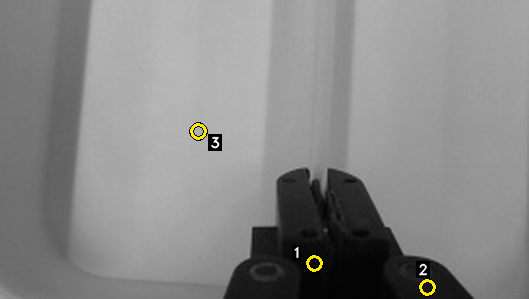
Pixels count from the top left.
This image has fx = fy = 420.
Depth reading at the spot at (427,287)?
approx. 6.5 centimeters

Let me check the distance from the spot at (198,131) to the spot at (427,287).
approx. 13.2 centimeters

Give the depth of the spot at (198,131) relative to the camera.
approx. 18.2 centimeters

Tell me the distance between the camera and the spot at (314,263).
approx. 7.7 centimeters

